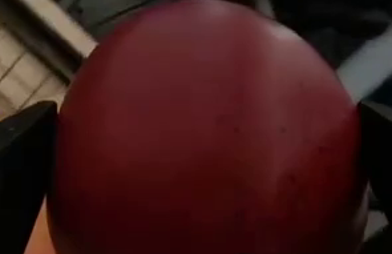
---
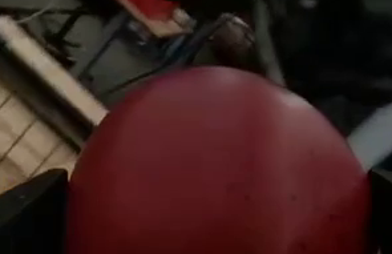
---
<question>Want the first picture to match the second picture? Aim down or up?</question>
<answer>Up.</answer>
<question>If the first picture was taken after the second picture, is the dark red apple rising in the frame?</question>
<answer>Yes.</answer>
